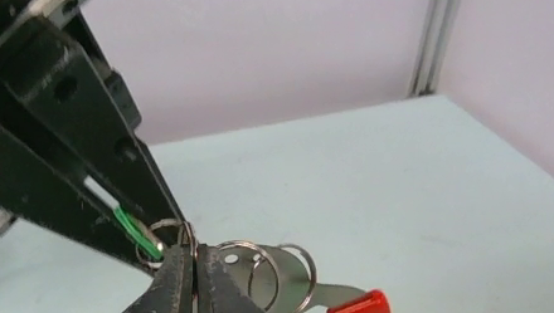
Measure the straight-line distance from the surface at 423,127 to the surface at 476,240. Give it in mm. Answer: About 236 millimeters
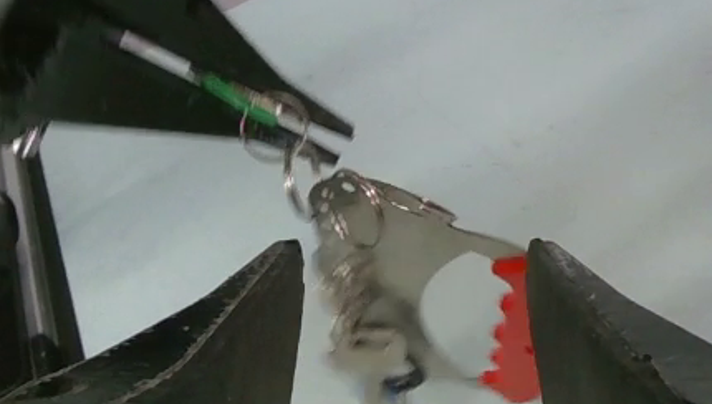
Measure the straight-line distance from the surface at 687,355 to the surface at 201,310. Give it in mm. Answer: About 67 millimeters
